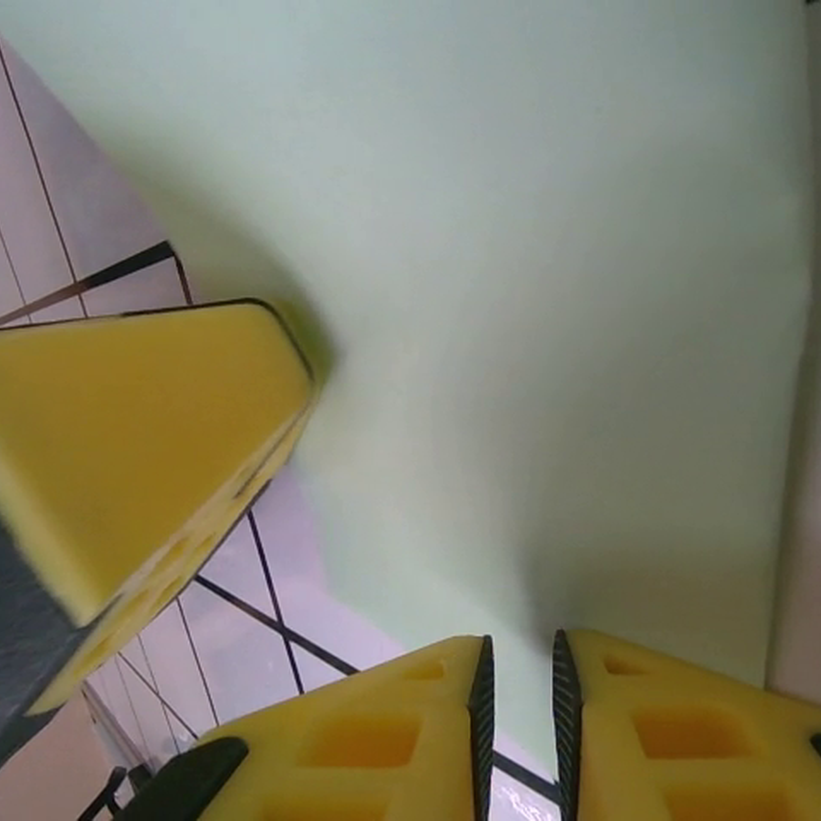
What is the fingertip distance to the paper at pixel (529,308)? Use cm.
4.9 cm
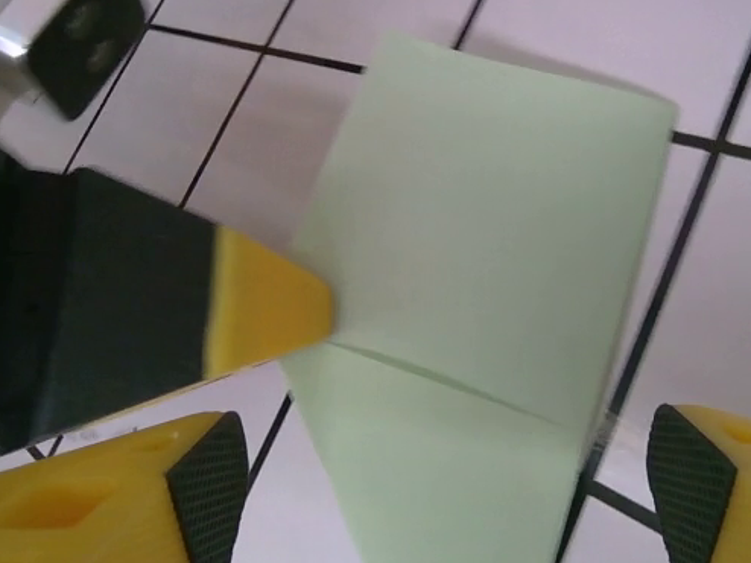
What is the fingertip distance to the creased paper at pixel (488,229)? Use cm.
10.7 cm
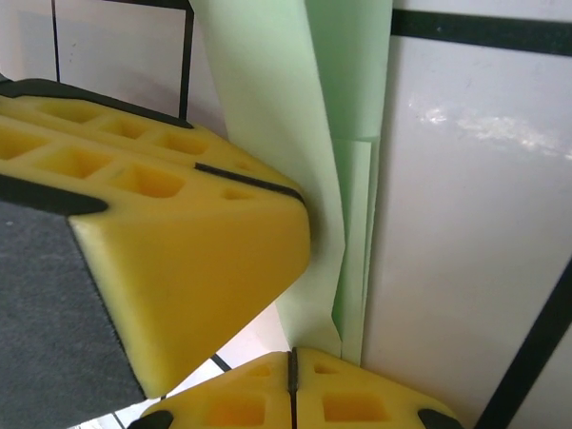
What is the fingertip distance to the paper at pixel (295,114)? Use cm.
6.1 cm
